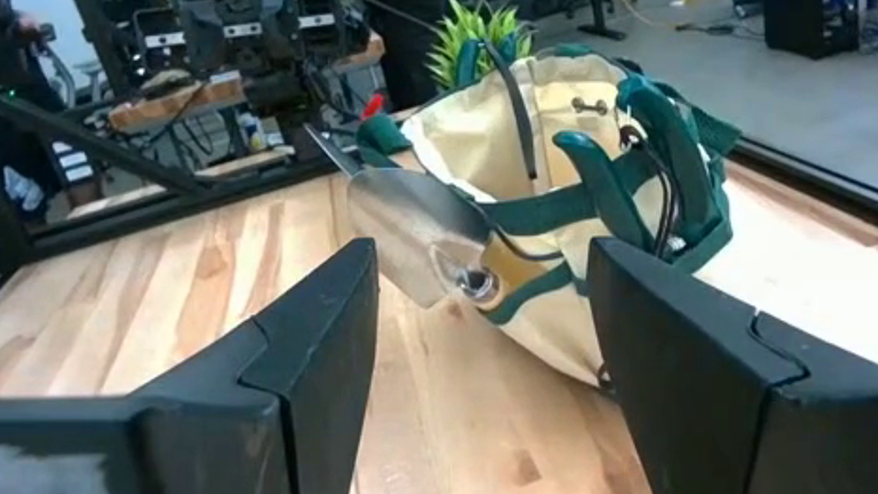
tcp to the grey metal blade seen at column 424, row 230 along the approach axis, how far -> ~11.4 cm
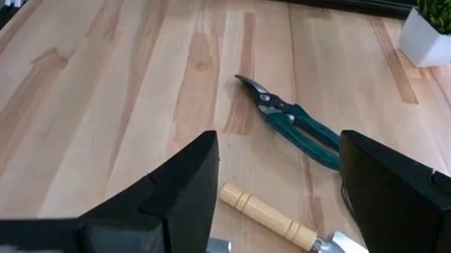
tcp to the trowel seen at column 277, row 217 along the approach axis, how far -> ~13.8 cm
